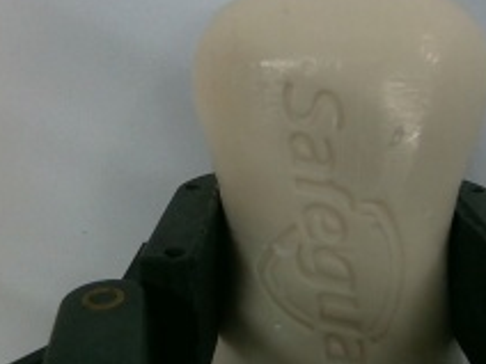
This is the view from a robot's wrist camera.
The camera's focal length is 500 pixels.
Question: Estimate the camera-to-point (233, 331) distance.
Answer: 7.8 centimetres

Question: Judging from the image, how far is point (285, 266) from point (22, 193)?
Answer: 6.8 centimetres

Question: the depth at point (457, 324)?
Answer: 7.6 centimetres

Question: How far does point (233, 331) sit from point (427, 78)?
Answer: 4.7 centimetres

